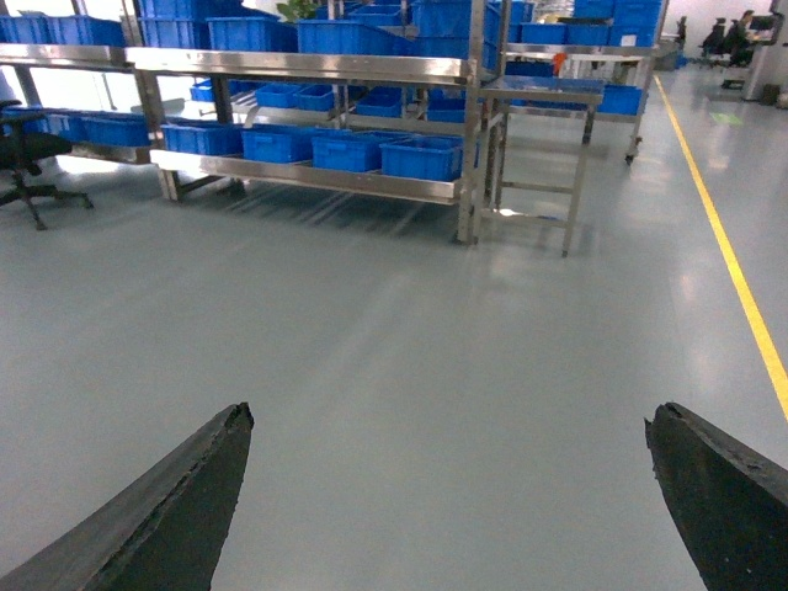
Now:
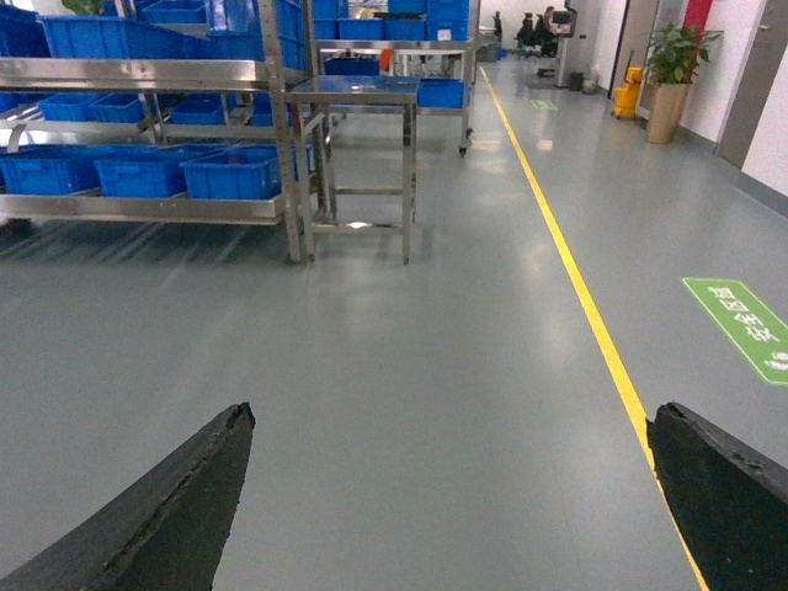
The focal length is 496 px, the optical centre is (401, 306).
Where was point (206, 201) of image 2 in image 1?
[396, 178]
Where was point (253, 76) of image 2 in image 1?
[457, 72]
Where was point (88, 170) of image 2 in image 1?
[305, 145]
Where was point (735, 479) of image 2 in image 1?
on the gripper
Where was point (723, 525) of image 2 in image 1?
on the gripper
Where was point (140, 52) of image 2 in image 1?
[365, 49]
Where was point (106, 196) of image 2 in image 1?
[316, 167]
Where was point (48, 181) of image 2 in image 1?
[273, 152]
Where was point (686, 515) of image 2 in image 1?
on the gripper
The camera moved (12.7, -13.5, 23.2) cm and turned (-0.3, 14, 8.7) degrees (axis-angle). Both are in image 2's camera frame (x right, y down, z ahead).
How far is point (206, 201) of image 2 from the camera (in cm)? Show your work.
In image 1: (396, 178)
Lens distortion: small
Corrected for the turn = (396, 178) rotated by (0.3, -14, -8.7) degrees = (252, 182)
Shift in x = 252 − 206 = 46 px
Pixels from centre = 252 − 401 = -149 px
Depth = (focal length × move right − pixels from centre × move ahead) ÷ shift = (496 × 12.7 − (-149) × 23.2) ÷ 46 = (6299.2 − (-3456.8)) ÷ 46 = 9756 ÷ 46 = 212.1 cm
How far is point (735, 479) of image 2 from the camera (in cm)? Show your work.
In image 1: it moves with the camera, so can't triangulate
Depth by eye ≈ 7.8 cm
